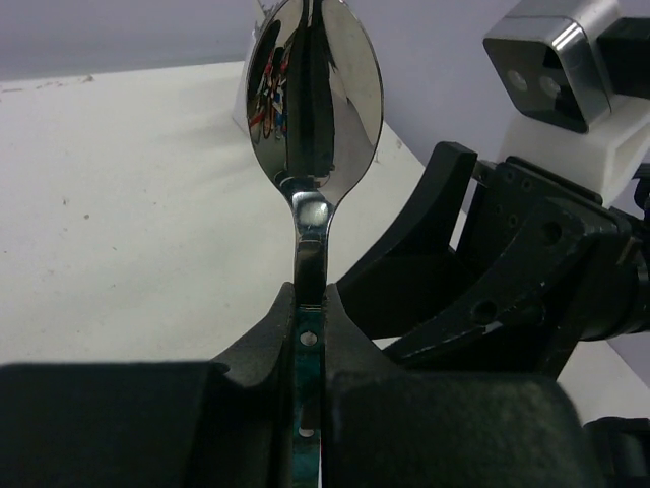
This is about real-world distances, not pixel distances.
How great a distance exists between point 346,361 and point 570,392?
61.3cm

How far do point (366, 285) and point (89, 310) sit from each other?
30.7 cm

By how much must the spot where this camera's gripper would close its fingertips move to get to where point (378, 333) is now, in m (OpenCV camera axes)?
(0.032, 0.020, 0.055)

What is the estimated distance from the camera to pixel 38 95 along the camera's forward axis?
1.530 ft

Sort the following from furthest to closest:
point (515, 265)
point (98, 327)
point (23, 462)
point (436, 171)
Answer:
point (98, 327) → point (436, 171) → point (515, 265) → point (23, 462)

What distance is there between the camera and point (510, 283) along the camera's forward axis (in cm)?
13.0

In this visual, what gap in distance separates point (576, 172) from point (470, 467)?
15.3 centimetres

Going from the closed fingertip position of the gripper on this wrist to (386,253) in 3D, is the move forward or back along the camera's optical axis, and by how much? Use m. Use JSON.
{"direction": "forward", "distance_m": 0.033}

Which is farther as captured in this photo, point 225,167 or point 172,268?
point 225,167

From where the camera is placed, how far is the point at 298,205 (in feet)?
0.44

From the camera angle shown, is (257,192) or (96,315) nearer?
(96,315)

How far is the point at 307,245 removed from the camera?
0.13 m

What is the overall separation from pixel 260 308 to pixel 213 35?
47.4 cm

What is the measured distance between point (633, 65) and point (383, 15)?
2.365ft

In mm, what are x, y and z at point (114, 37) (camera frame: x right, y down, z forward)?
(-301, -290, 542)

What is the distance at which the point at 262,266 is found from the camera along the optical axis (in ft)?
1.55

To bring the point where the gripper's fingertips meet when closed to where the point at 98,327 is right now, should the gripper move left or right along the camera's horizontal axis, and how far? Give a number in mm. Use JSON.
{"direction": "left", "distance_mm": 208}

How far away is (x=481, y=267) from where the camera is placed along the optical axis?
17.7cm

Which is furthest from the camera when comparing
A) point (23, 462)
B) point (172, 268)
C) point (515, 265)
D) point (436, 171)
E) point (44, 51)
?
point (44, 51)

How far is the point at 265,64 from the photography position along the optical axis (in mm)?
125

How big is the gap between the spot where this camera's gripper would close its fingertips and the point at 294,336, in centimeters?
3.8

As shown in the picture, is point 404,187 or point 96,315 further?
point 404,187

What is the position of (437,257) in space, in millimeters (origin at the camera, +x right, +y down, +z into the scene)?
(51, 5, 192)

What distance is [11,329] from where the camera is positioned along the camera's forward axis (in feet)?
1.10

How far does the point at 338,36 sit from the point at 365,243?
444 millimetres

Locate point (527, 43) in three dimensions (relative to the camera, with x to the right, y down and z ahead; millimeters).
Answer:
(67, -69, 133)

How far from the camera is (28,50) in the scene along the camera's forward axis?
1.598ft
